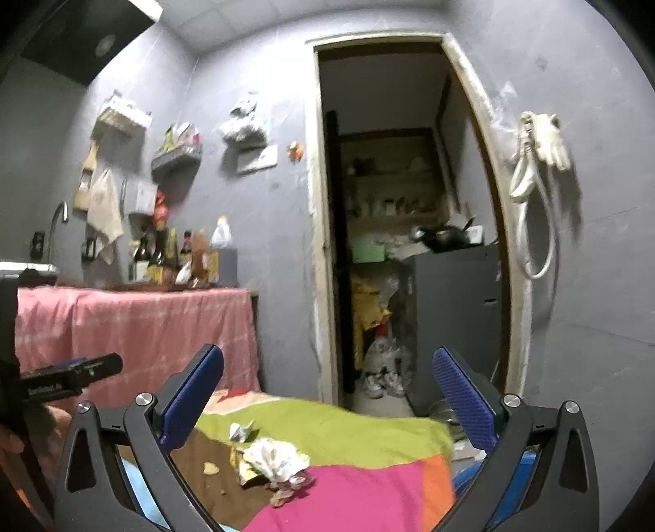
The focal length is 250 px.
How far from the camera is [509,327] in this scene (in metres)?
0.740

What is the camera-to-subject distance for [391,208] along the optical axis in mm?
2050

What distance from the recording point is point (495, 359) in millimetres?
1000

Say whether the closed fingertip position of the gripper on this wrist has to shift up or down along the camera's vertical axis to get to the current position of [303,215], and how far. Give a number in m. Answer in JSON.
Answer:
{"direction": "up", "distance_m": 0.237}

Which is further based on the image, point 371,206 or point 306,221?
point 371,206

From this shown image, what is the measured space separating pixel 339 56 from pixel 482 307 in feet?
4.902

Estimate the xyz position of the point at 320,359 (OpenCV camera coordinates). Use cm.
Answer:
(-1.7, 29.7, 83.4)

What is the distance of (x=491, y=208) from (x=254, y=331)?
4.420 feet

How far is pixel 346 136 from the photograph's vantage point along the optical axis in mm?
2104

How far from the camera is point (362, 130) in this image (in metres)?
2.046

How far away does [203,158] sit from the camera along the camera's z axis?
962mm

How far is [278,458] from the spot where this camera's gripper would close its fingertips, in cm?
20.7

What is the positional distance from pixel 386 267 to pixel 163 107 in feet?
6.199

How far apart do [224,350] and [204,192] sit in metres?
0.680

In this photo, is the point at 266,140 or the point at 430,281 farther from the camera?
the point at 430,281

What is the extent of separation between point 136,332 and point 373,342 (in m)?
1.550

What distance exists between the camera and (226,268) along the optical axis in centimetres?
74.9

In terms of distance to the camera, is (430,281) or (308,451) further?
(430,281)

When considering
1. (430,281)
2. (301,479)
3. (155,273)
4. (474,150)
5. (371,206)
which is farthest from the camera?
(371,206)

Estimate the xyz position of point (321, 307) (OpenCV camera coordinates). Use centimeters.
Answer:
(-1.2, 11.5, 84.2)

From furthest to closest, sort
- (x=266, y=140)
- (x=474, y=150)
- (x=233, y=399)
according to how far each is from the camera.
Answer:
(x=474, y=150), (x=266, y=140), (x=233, y=399)

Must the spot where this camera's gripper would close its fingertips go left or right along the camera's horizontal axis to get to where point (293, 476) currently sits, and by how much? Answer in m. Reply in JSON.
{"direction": "left", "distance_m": 0.036}

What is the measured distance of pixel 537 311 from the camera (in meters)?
0.650

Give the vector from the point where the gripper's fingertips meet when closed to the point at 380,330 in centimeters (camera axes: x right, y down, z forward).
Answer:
(38.7, 36.4, 158.1)

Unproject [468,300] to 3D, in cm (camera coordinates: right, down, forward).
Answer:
(68.8, 13.5, 106.2)

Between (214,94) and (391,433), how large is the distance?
1.515 m

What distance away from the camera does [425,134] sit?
1.943 meters
